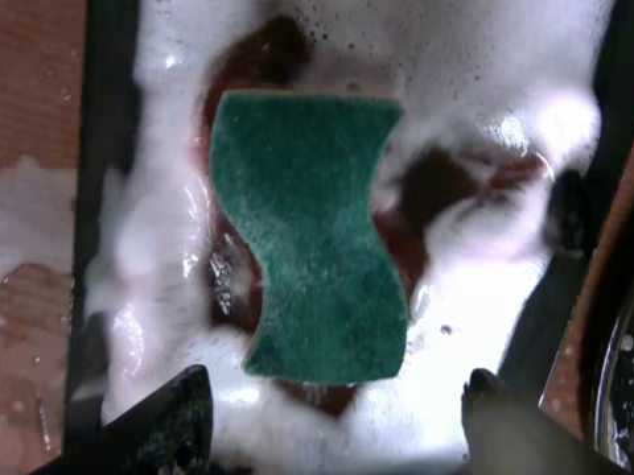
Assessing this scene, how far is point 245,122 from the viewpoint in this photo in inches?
5.97

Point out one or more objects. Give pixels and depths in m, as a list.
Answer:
- green sponge (311, 238): 0.164 m

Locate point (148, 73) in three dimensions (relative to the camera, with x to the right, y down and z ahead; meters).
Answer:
(-0.062, -0.061, 0.161)

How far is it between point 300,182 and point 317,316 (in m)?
0.05

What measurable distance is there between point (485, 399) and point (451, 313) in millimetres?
115

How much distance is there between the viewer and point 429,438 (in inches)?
8.19

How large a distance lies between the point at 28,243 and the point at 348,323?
0.14m

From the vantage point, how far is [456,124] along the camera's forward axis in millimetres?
174

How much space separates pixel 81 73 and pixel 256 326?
0.12m

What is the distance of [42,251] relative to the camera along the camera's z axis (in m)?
0.19

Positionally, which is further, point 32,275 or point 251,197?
point 32,275

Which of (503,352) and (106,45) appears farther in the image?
(503,352)

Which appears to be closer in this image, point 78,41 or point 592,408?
point 78,41

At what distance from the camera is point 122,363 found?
0.621ft

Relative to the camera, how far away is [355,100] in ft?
0.50

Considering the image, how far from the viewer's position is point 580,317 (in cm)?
21.2

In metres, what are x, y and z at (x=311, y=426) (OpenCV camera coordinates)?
(-0.003, 0.090, 0.203)

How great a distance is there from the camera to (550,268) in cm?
18.7
